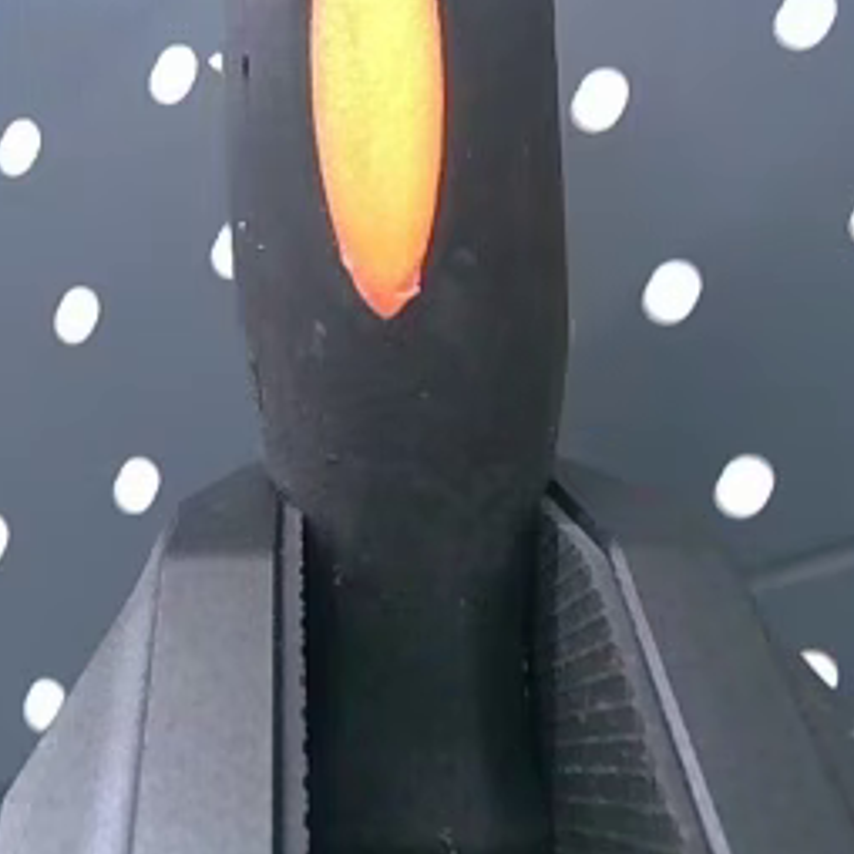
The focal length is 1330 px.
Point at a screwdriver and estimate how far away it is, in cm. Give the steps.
Pixel: (388, 337)
Endpoints: (263, 438), (556, 425)
Apparent span = √((556 - 263)² + (438 - 425)²) = 293 px
Real span ≈ 1.9 cm
Depth = focal length · real span / apparent span = 1330 · 1.9 / 293 = 8.6 cm
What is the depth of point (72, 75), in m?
0.171
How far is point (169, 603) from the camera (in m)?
0.074
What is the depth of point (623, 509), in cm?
8.2
